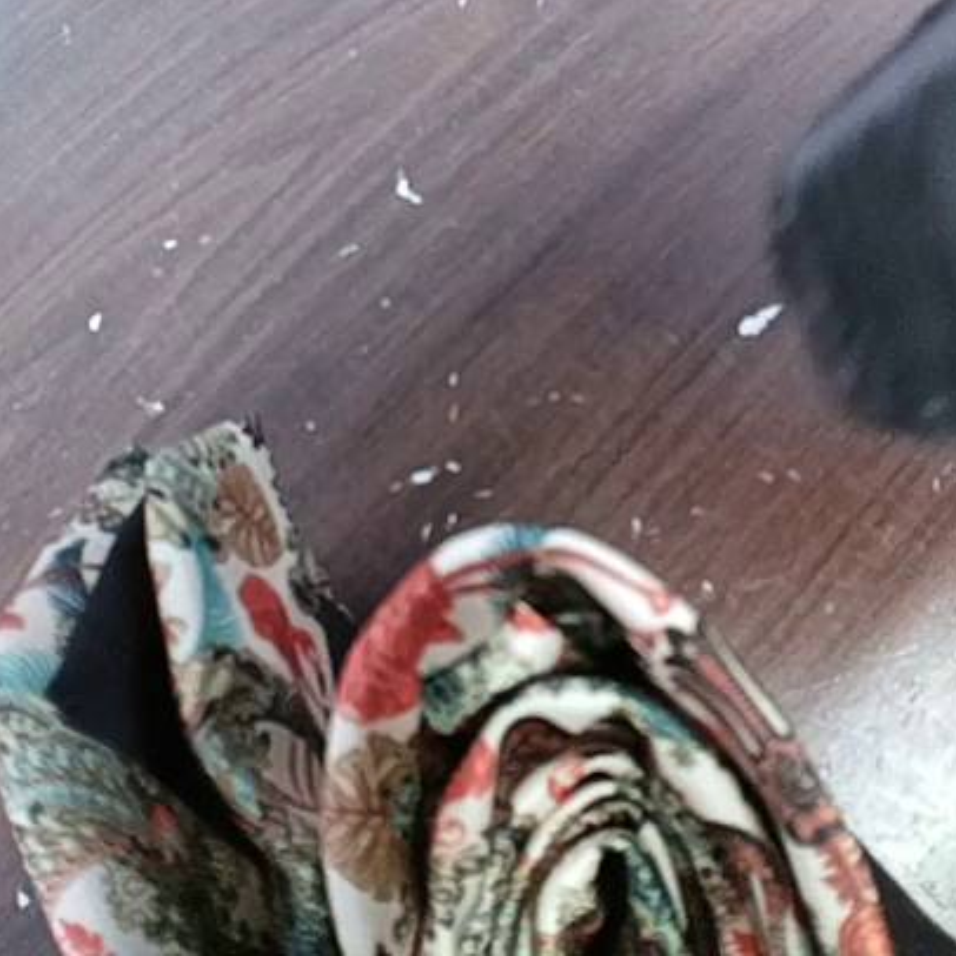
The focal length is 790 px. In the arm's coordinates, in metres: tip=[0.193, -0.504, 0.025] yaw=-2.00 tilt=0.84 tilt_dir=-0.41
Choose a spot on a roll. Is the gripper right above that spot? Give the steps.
Roll: at (566, 768)
Spot straight below the gripper: (548, 818)
Gap right in the image: about 0.003 m
Gap up in the image: about 0.008 m
Image right, in the arm's axes = (cos(yaw), sin(yaw)) = (cos(-2.00), sin(-2.00)) = (-0.416, -0.909)
Image up, in the arm's axes = (-sin(yaw), cos(yaw)) = (0.909, -0.416)
Move = gap right * image right + gap up * image up = 0.003 * (-0.416, -0.909) + 0.008 * (0.909, -0.416) = (0.006, -0.006) m
Target = tip + move = (0.193, -0.504) + (0.006, -0.006) = (0.199, -0.510) m
Distance to move = sqrt(0.006^2 + (-0.006)^2) = 0.008 m
Lined up (within 0.02 m)? 0.008 < 0.02, so yes
